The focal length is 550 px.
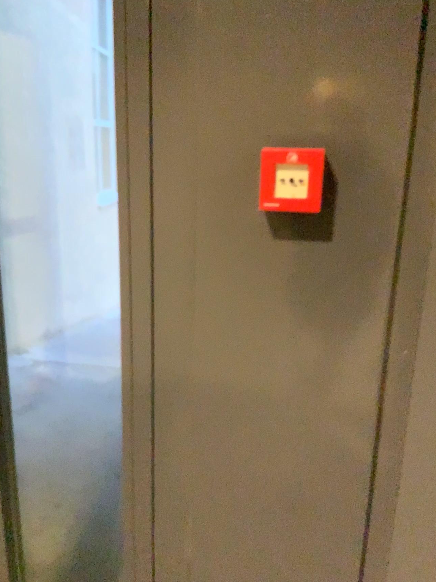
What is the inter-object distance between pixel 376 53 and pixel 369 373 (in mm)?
470

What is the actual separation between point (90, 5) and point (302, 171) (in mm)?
2809

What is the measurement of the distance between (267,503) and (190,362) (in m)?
0.29

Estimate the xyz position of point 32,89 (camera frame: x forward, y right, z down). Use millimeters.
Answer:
(3219, -1088, -1179)

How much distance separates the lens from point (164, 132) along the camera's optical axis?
0.84 meters

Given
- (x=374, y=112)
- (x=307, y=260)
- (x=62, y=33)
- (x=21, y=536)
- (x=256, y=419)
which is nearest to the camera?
(x=374, y=112)

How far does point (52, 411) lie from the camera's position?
3161 millimetres

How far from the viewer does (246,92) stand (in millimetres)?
796

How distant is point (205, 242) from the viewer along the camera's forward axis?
87 centimetres

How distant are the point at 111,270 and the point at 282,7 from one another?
108 inches

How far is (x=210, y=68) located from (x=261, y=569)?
861 millimetres

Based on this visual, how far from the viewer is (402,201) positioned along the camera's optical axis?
0.81m

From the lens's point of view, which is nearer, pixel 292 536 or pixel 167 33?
pixel 167 33

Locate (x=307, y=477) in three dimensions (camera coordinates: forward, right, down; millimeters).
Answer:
(941, 153, 318)

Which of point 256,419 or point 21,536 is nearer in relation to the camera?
point 256,419

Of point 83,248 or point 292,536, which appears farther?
point 83,248

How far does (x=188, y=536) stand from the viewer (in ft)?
3.35

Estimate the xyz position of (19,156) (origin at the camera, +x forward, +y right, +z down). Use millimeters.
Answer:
(3360, -1214, -825)

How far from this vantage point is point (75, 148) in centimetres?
325

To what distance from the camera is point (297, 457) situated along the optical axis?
94 centimetres

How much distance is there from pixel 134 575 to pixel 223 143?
832mm

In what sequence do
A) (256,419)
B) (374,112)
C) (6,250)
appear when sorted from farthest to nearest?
1. (6,250)
2. (256,419)
3. (374,112)

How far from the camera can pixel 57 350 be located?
3698 mm
